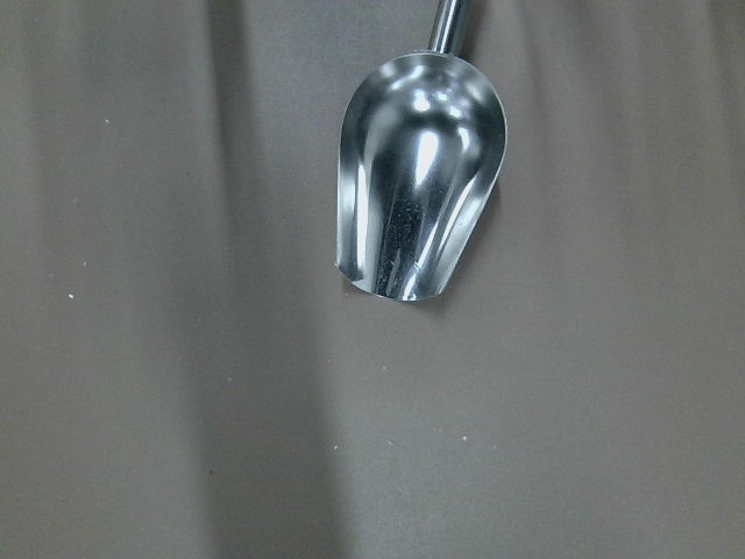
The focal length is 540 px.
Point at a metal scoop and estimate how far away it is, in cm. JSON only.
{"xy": [425, 127], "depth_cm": 32.7}
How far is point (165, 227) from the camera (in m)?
0.358
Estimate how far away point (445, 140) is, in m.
0.328
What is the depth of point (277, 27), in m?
0.359
